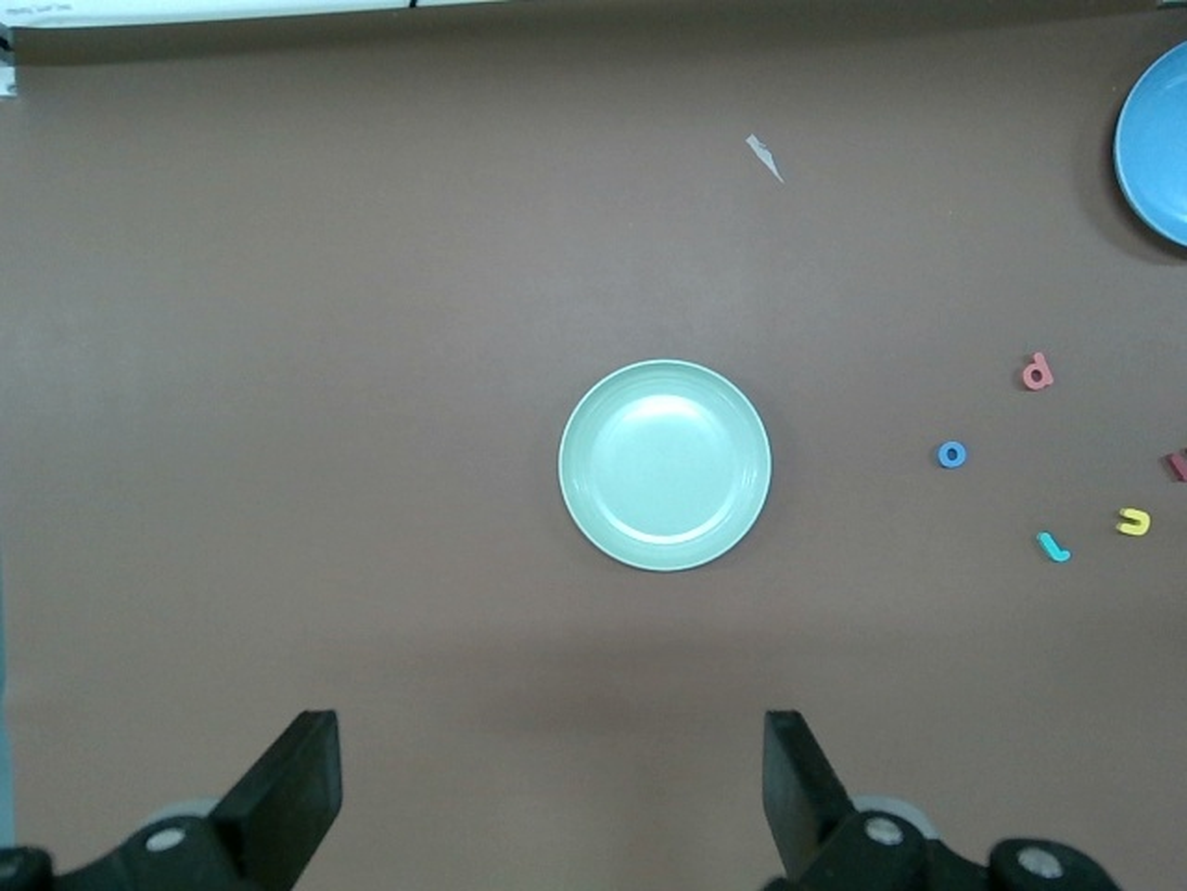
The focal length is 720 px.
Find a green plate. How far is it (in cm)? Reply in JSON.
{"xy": [664, 450], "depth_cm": 69.0}
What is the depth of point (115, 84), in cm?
72.5
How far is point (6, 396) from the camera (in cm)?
73.9
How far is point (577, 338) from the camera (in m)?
0.701
